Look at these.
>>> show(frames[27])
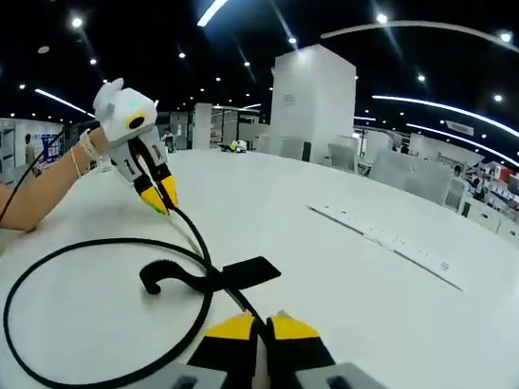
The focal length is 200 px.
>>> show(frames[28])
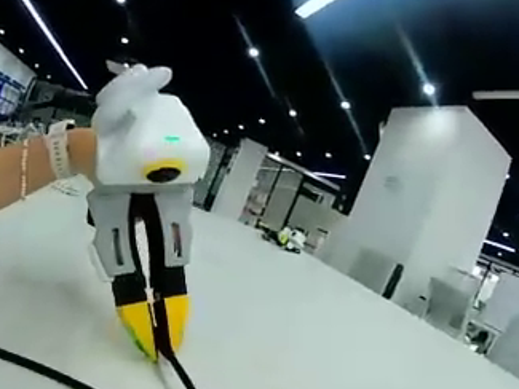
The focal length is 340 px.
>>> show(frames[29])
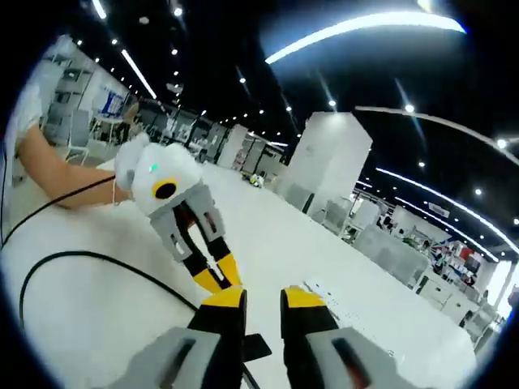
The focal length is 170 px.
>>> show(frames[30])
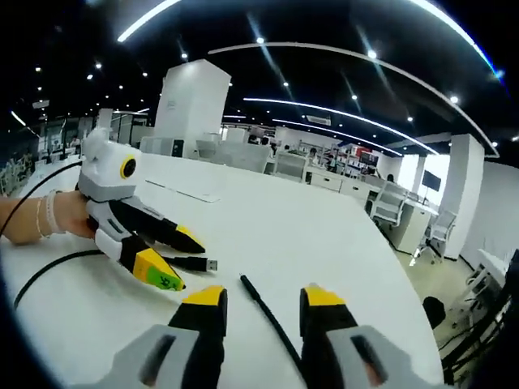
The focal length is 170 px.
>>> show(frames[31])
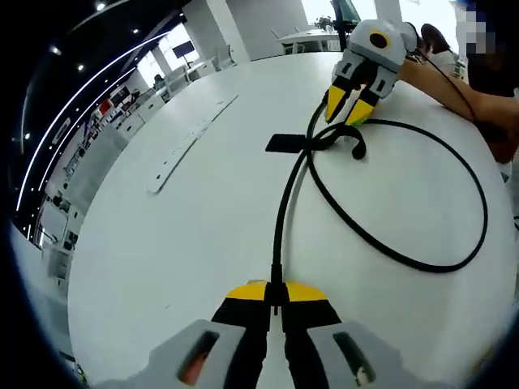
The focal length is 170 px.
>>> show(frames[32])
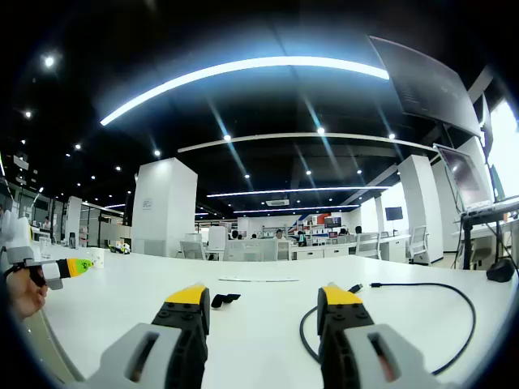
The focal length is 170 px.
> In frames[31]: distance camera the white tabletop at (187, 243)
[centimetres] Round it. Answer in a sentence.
In camera coordinates, the white tabletop at (187, 243) has a depth of 17 cm.
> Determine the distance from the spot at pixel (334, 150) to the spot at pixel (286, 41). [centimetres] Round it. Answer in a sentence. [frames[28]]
The direct distance between the spot at pixel (334, 150) and the spot at pixel (286, 41) works out to 245 cm.
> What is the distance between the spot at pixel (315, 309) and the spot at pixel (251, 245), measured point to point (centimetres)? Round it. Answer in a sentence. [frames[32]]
The estimated distance from the spot at pixel (251, 245) to the spot at pixel (315, 309) is 107 cm.
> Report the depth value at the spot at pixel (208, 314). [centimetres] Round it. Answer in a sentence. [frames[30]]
From the lens, the spot at pixel (208, 314) is about 7 cm away.
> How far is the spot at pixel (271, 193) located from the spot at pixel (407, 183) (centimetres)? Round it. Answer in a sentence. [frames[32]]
As the crow flies, the spot at pixel (271, 193) to the spot at pixel (407, 183) is 403 cm.
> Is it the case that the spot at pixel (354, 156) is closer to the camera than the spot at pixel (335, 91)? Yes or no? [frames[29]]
No
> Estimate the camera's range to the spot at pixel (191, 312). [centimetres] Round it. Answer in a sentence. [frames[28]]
The spot at pixel (191, 312) appears at a camera distance of 35 cm.
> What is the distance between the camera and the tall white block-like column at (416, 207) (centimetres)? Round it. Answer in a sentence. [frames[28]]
Measured from the camera, the tall white block-like column at (416, 207) is 277 cm away.
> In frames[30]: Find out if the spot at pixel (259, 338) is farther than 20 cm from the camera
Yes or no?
No
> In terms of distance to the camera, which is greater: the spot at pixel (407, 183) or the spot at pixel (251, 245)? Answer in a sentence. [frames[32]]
Of the two, the spot at pixel (407, 183) and the spot at pixel (251, 245), the farther is the spot at pixel (407, 183).
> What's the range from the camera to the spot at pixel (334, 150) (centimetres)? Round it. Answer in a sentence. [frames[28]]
The distance from the camera to the spot at pixel (334, 150) is 560 cm.
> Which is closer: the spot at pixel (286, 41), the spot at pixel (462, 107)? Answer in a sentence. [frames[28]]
Of the spot at pixel (286, 41) and the spot at pixel (462, 107), nearest the camera position is the spot at pixel (462, 107).
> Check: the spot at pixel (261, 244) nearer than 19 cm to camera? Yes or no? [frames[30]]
No
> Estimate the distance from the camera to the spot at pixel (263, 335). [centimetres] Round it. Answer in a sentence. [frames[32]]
From the lens, the spot at pixel (263, 335) is about 20 cm away.
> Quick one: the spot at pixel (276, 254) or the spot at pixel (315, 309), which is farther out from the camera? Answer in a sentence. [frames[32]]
Of the spot at pixel (315, 309) and the spot at pixel (276, 254), the more distant from the viewpoint is the spot at pixel (276, 254).
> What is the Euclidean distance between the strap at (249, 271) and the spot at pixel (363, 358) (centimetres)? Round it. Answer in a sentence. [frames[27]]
The Euclidean distance from the strap at (249, 271) to the spot at pixel (363, 358) measures 12 cm.
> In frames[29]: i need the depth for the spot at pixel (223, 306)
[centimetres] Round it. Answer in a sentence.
Looking through the camera, the spot at pixel (223, 306) is about 8 cm away.
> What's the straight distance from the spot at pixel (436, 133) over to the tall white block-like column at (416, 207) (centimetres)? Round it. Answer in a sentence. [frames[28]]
Measured point to point, the spot at pixel (436, 133) and the tall white block-like column at (416, 207) are 79 cm apart.
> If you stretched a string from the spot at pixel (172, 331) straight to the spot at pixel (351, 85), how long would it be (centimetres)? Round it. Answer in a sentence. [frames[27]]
A straight line from the spot at pixel (172, 331) to the spot at pixel (351, 85) would be 386 cm long.
